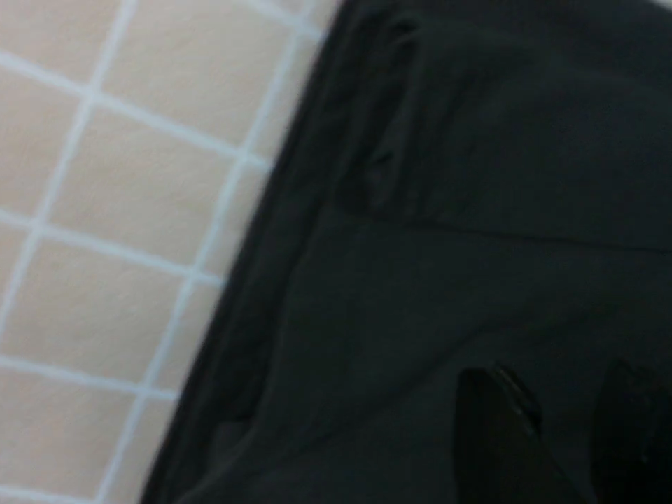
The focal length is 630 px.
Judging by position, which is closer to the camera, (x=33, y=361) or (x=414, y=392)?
(x=33, y=361)

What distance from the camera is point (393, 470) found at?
23.4 centimetres

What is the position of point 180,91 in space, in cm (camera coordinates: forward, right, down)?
(18.4, -4.6, -4.7)

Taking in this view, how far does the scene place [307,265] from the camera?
0.21 metres

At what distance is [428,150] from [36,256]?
12.6 cm

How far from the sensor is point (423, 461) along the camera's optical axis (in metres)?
0.24

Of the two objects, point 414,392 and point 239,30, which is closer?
point 239,30

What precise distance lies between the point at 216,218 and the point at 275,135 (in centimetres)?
3.2

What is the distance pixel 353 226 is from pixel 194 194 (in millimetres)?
52

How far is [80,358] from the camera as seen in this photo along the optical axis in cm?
19.0

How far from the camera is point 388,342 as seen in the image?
0.22m

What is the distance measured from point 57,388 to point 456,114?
0.15 metres

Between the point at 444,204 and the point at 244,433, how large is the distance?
0.10m

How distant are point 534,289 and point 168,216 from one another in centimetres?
13.1

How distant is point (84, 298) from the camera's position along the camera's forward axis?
0.19 meters

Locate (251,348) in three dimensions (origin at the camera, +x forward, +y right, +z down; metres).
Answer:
(0.207, -0.028, 0.032)

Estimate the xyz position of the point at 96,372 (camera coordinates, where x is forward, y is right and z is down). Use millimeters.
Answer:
(193, -74, 37)

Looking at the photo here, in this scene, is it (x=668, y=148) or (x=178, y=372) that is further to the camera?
(x=668, y=148)

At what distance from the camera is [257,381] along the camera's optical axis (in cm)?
21.1

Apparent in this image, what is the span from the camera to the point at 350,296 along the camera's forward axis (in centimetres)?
21.3

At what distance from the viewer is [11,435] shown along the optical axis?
188mm
